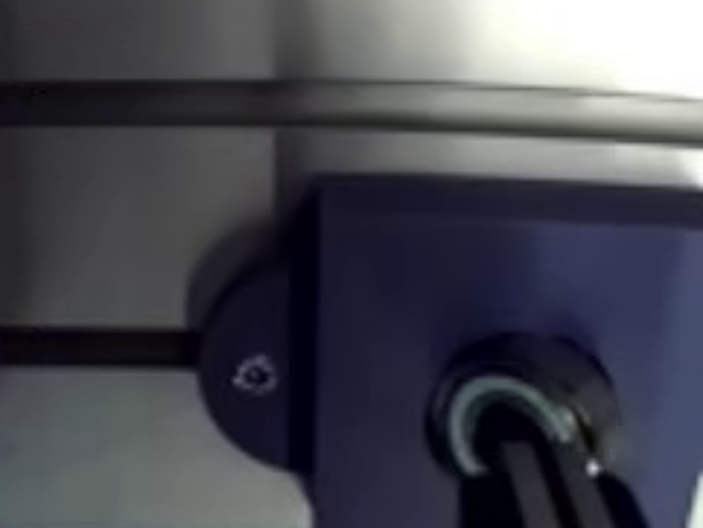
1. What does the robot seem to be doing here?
It seems to be working at the round opening in the dark-blue part, perhaps placing or removing a ring.
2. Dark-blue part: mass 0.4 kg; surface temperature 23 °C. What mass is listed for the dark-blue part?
0.4 kg
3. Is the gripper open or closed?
It looks closed or nearly closed.
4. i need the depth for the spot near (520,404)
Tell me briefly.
It's 18.6 cm away.
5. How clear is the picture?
The picture is blurry, with dark areas and a very bright patch at the top right.
